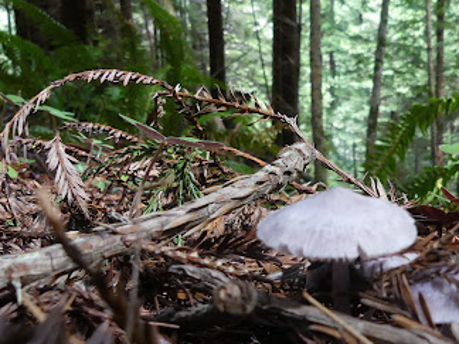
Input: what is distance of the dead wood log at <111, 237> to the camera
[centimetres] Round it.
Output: 11 cm
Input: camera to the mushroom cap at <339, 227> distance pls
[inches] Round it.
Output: 4 in
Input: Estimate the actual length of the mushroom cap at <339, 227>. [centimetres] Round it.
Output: 3 cm
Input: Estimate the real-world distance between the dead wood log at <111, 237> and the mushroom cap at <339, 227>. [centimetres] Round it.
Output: 5 cm
